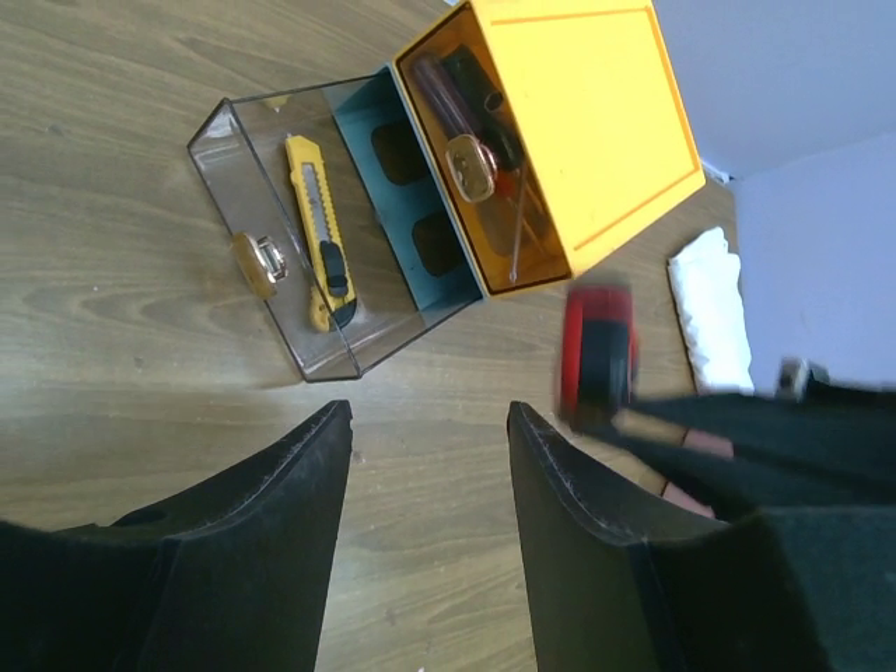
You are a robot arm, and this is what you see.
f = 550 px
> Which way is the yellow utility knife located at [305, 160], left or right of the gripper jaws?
left
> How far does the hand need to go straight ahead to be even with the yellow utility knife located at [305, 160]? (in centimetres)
That'd be 24.0 centimetres.
